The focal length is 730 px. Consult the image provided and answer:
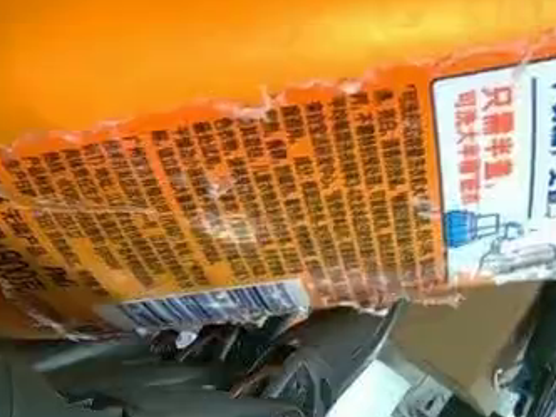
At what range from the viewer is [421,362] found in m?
0.80

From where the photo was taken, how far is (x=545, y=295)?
77.8cm

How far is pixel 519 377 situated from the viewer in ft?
2.86

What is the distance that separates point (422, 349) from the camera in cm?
80.4

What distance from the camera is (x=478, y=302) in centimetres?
79.3
